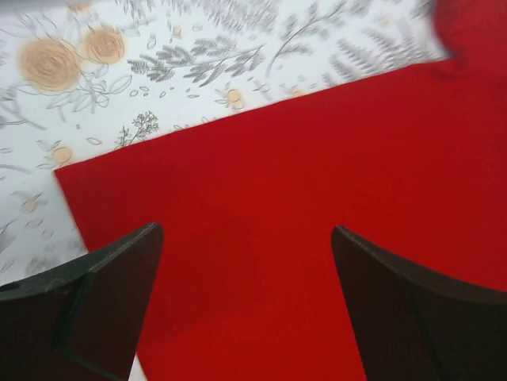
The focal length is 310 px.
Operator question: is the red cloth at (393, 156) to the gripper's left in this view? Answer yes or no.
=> No
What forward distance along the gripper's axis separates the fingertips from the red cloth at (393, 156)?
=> About 0.14 m
